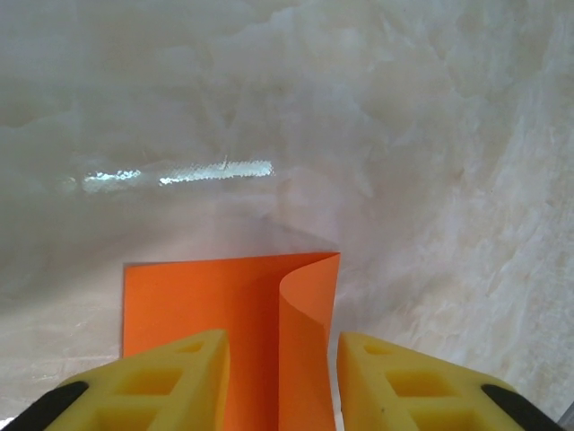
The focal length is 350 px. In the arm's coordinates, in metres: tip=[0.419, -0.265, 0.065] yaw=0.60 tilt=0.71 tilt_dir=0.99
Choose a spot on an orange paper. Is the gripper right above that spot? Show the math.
Orange paper: at (272, 301)
Going straight down, the gripper lands at: (204, 290)
Error right in the picture ≈ 0.030 m
Error up in the picture ≈ -0.012 m
Picture right, in the arm's axes = (cos(yaw), sin(yaw)) = (cos(0.60), sin(0.60)) = (0.825, 0.565)
Picture up, in the arm's axes = (-sin(yaw), cos(yaw)) = (-0.565, 0.825)
Move = error right × picture right + error up × picture up = 0.030 × (0.825, 0.565) + (-0.012) × (-0.565, 0.825) = (0.032, 0.007) m
New position = tip + move = (0.419, -0.265) + (0.032, 0.007) = (0.451, -0.258) m
Distance to move = √(0.032² + 0.007²) = 0.033 m
Lined up (within 0.02 m)? 0.033 ≥ 0.02, so no
